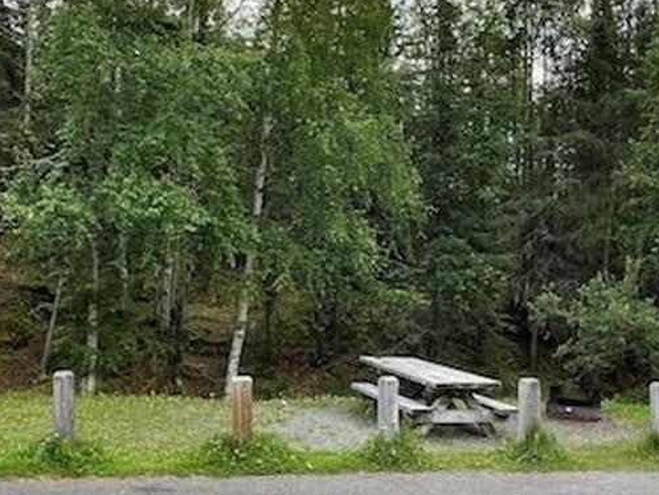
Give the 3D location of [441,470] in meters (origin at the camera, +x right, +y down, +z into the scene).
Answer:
(1.00, 1.98, 7.75)

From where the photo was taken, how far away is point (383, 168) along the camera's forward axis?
48.6 ft

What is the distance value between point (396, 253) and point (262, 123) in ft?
14.1

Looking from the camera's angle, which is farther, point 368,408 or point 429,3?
point 429,3

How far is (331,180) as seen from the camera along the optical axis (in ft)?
47.5

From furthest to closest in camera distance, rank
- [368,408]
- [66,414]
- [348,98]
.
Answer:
1. [348,98]
2. [368,408]
3. [66,414]

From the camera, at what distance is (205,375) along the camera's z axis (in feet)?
59.3

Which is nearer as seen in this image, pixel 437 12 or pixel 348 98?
pixel 348 98

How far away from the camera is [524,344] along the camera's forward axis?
70.7 feet

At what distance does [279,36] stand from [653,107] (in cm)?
867

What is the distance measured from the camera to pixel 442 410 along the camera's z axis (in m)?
9.92

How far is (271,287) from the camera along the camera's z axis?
1753cm

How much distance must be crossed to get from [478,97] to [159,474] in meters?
12.2

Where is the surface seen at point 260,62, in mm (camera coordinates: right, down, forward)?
(-1142, -3041, 14380)

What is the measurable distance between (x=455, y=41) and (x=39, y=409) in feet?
35.8

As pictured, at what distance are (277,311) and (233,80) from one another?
8126 mm

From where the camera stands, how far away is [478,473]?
7651 mm

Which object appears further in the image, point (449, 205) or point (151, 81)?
point (449, 205)

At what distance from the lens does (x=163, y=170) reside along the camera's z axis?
1473 centimetres

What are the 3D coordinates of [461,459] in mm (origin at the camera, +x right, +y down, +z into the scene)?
(1224, 1973, 8084)

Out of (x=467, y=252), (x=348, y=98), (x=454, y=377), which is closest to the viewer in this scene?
(x=454, y=377)

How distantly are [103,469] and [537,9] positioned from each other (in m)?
17.8

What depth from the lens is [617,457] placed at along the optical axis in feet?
27.5
